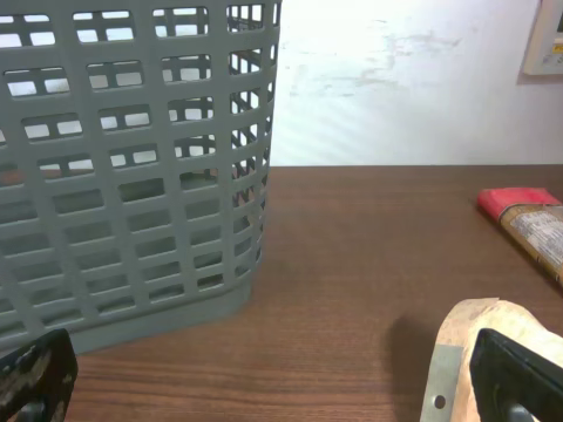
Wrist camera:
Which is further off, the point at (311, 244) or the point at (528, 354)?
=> The point at (311, 244)
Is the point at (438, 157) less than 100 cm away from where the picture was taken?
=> Yes
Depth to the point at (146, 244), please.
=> 25.8 cm
